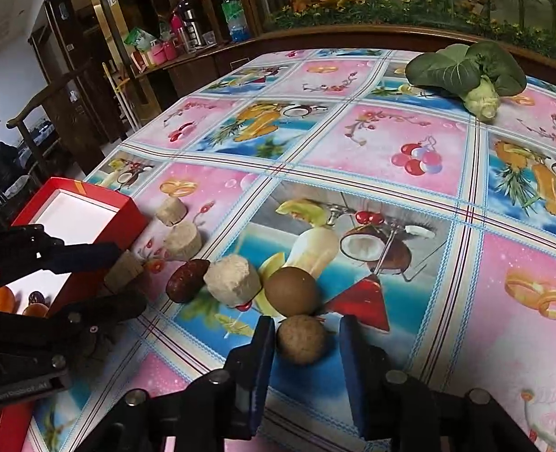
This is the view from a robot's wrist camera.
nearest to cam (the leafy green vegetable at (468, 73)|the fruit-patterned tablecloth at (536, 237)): The fruit-patterned tablecloth
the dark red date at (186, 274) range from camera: 6.0 inches
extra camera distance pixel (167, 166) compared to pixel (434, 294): 6.6 inches
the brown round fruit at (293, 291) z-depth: 4.7 inches
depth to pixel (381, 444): 3.2 inches
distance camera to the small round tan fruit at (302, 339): 4.1 inches
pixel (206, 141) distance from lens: 11.8 inches
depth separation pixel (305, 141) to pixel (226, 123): 3.1 inches
